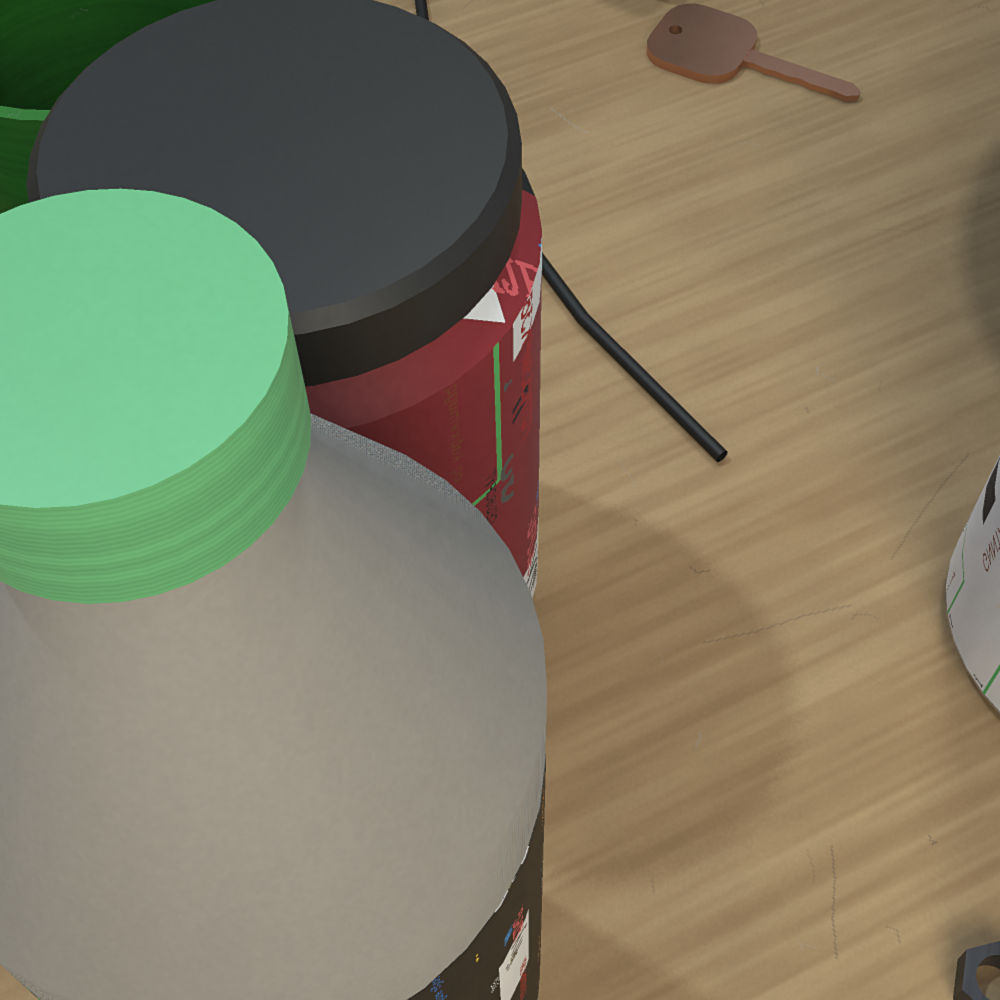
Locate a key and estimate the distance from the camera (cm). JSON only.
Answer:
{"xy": [726, 50], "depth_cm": 39.5}

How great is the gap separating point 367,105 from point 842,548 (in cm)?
15.5

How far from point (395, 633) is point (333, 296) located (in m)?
0.07

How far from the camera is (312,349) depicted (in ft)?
0.61

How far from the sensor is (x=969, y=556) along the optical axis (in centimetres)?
27.8

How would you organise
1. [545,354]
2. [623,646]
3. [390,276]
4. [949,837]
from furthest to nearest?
[545,354] > [623,646] > [949,837] > [390,276]

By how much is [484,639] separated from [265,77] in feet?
0.36

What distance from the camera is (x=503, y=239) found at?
0.654 ft

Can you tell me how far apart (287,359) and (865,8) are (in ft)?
1.17

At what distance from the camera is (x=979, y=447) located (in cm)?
32.1

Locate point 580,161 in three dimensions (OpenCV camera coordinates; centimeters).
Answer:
(2.2, -9.1, 37.5)

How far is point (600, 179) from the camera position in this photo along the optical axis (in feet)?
1.22

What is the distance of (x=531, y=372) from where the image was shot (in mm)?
228

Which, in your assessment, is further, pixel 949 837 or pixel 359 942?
pixel 949 837

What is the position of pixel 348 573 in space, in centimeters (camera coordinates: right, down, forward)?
(-1.3, 0.6, 12.1)

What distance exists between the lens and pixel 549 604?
11.79 inches

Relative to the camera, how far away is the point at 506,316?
20.7 cm

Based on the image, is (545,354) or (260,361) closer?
(260,361)
